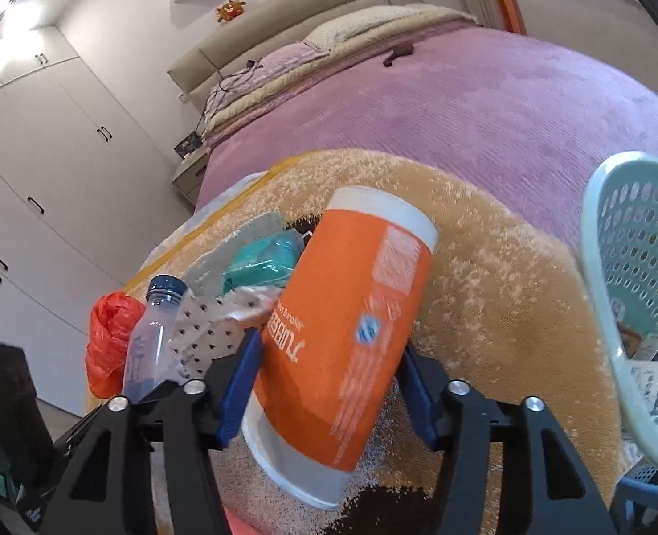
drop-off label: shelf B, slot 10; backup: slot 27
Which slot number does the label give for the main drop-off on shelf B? Slot 10
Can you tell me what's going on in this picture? A gripper is holding an orange and white container above a cluttered, tan patterned surface in a bedroom, with a bed and pale cupboards behind it.
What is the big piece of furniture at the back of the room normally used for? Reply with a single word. Sleeping
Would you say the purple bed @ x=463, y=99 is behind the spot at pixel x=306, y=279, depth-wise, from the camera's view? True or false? true
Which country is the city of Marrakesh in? Marrakesh is in Morocco.
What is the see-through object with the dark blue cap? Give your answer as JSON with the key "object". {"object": "plastic bottle"}
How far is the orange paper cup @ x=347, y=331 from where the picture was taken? about 9.2 centimetres
